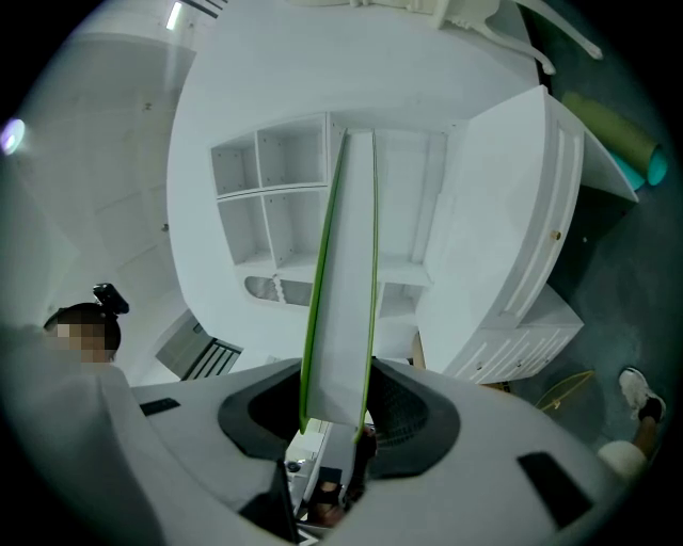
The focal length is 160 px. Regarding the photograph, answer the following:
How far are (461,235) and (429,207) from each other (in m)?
0.316

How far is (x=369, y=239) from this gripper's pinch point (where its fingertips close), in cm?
8.0

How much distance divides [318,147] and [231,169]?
1.680 feet

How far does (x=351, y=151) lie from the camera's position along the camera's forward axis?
0.424 feet

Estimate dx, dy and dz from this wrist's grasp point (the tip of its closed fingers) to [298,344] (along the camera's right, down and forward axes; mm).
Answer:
(-468, 754, 1547)

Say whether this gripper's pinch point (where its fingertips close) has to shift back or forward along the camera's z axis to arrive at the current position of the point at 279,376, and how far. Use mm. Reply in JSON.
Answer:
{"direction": "back", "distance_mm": 33}

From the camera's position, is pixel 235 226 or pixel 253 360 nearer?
pixel 235 226

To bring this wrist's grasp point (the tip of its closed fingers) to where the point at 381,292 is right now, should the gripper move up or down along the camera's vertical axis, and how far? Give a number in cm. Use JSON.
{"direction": "down", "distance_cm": 5.4}

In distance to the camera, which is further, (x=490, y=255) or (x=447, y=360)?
(x=447, y=360)

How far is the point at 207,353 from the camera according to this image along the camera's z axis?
2153 millimetres

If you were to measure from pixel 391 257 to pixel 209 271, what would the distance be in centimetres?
168.3

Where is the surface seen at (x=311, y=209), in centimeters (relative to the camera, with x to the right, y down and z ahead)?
(-17.3, -35.7, 87.9)

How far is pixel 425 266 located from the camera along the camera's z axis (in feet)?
2.724

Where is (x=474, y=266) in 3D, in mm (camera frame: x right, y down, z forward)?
(402, -18, 406)

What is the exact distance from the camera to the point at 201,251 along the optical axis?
125.0 centimetres

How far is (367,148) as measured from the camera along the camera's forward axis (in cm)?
13.0

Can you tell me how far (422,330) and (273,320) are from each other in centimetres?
132.5

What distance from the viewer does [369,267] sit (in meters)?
0.104

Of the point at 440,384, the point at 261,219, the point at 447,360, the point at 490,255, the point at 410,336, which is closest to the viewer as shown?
the point at 440,384

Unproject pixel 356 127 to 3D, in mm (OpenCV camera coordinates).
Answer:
(71, -663, 590)

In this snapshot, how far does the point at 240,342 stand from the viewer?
2.041m

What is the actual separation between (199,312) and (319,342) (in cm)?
290.8

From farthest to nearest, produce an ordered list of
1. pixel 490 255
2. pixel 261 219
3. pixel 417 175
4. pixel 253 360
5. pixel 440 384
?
1. pixel 253 360
2. pixel 261 219
3. pixel 417 175
4. pixel 490 255
5. pixel 440 384

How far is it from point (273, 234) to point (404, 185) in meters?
0.713

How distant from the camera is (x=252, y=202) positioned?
0.909m

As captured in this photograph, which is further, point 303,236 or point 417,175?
point 303,236

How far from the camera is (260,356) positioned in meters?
2.028
